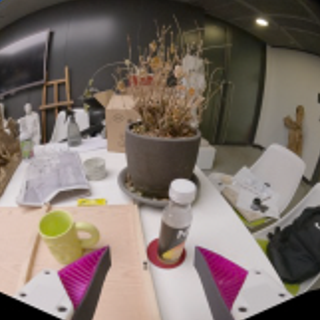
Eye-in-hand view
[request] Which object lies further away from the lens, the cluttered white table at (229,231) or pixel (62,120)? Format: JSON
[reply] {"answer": "pixel (62,120)"}
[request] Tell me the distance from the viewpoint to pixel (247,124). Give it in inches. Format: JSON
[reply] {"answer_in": 139.0}
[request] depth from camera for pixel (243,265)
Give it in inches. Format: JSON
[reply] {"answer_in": 12.6}
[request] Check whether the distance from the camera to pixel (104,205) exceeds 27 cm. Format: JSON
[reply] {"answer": true}
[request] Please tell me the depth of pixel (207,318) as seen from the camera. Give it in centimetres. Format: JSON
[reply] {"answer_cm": 20.4}
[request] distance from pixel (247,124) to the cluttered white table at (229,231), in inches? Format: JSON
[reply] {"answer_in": 146.9}
